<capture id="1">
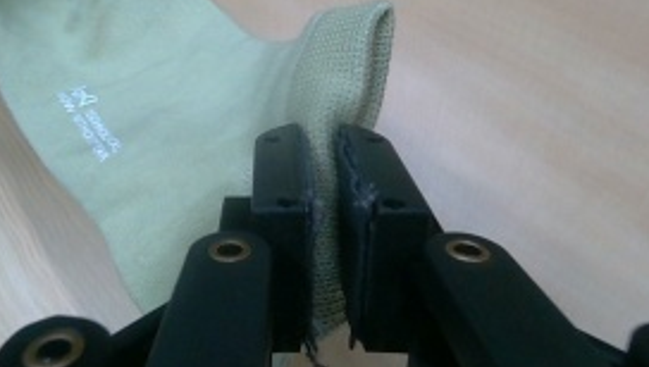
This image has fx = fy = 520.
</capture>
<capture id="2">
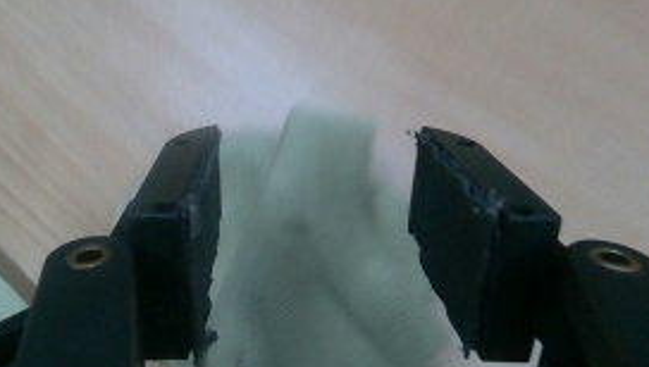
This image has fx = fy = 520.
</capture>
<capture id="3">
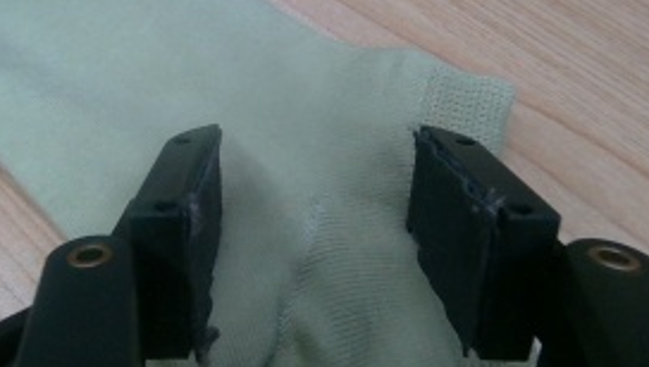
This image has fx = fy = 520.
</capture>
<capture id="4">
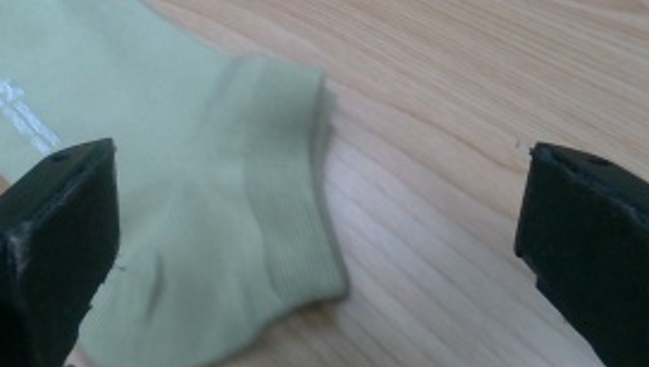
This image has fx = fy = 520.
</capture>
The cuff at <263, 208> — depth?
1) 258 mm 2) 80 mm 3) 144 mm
3
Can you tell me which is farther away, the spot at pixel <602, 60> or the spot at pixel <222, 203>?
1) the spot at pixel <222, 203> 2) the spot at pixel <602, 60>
2
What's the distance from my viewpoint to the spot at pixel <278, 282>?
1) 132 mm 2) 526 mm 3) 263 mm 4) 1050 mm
1
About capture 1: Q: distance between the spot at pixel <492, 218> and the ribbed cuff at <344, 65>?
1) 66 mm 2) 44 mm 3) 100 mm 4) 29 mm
3
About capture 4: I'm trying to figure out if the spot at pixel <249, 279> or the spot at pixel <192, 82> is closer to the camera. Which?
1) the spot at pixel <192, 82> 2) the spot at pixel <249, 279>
2
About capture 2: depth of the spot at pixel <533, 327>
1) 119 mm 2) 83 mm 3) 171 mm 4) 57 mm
2
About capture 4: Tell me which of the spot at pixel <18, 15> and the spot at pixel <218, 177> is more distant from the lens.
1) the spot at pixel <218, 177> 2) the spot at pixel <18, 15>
2
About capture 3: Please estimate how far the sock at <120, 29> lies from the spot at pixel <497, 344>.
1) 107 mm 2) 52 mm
1
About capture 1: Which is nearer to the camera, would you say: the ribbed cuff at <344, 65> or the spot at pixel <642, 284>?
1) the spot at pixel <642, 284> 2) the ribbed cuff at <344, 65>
2
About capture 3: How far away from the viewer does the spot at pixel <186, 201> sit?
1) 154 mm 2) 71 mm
2
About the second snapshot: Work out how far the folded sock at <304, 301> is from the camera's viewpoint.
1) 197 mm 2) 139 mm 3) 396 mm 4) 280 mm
2
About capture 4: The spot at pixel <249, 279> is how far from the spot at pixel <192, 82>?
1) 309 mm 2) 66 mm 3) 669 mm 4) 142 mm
2
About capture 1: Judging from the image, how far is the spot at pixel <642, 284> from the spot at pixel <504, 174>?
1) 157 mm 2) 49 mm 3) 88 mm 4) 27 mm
2
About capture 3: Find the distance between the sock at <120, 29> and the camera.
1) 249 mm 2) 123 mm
2
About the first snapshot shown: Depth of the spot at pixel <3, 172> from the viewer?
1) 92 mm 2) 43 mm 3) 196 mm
3
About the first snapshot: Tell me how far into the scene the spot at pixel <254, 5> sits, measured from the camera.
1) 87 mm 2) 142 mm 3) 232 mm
3
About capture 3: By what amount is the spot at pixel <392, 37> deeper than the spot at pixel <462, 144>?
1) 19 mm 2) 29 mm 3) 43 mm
3
